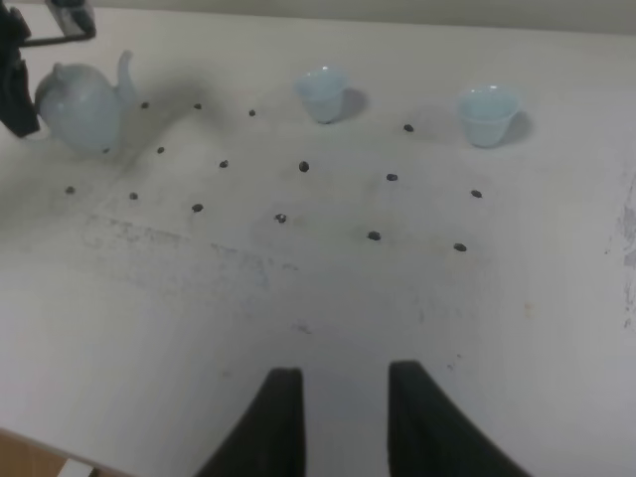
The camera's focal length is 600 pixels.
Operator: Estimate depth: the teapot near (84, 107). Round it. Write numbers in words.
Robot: fifty-nine centimetres
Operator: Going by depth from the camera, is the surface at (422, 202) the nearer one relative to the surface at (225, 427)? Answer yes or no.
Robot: no
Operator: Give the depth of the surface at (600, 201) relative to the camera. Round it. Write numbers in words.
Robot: fifty-two centimetres
